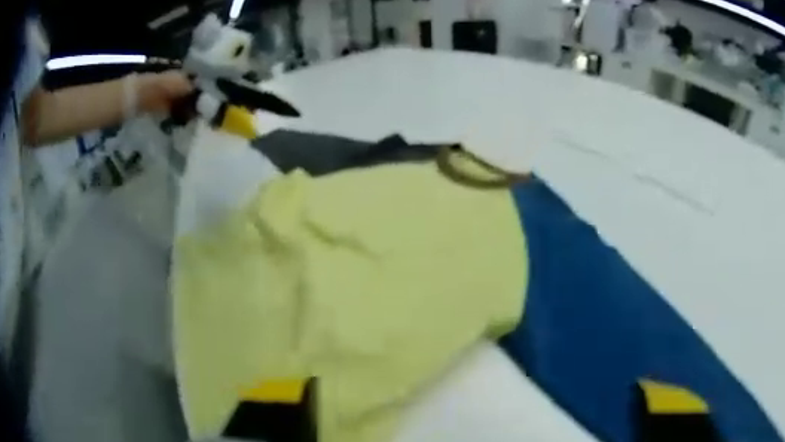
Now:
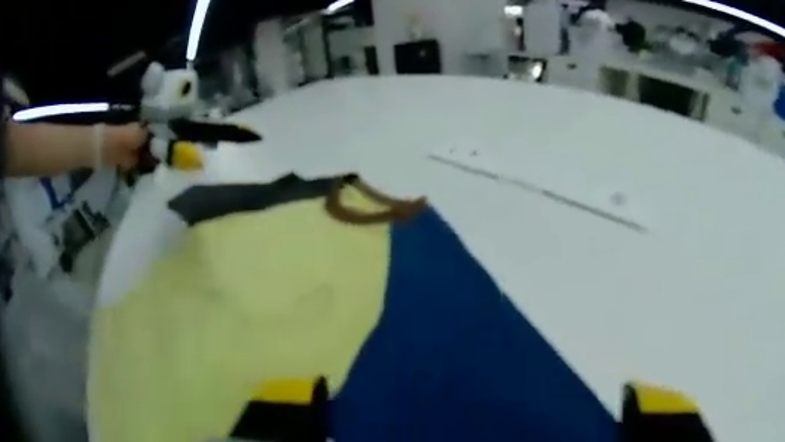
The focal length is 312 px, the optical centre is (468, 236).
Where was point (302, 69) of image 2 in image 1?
[348, 35]
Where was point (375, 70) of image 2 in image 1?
[429, 44]
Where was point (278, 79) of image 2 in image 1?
[324, 44]
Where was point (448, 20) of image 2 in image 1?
[507, 3]
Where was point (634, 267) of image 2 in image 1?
[703, 234]
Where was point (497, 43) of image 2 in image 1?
[554, 32]
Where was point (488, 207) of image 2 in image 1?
[602, 179]
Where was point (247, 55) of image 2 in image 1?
[291, 18]
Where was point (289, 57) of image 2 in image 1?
[333, 23]
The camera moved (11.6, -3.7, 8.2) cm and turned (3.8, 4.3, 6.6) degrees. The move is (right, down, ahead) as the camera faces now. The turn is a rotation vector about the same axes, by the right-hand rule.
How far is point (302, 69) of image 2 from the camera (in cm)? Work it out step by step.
Same point in image 1: (348, 35)
Lens distortion: too large to triangulate
Depth ≈ 436.6 cm
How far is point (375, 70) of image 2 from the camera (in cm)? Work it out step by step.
Same point in image 1: (429, 44)
Lens distortion: too large to triangulate
Depth ≈ 283.4 cm
